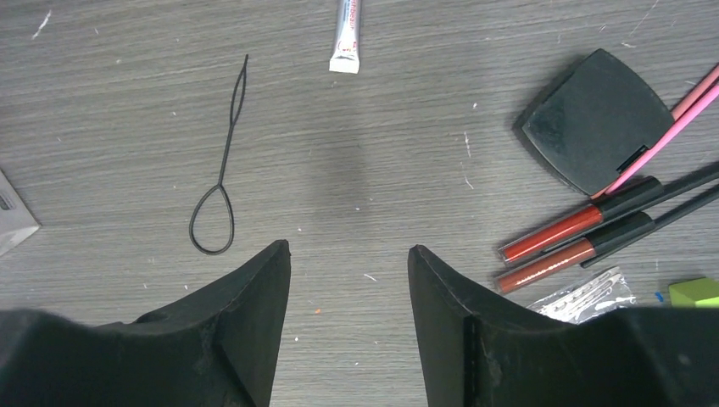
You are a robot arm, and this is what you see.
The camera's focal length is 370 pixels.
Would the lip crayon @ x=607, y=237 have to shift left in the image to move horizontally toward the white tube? yes
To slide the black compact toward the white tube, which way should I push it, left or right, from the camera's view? left
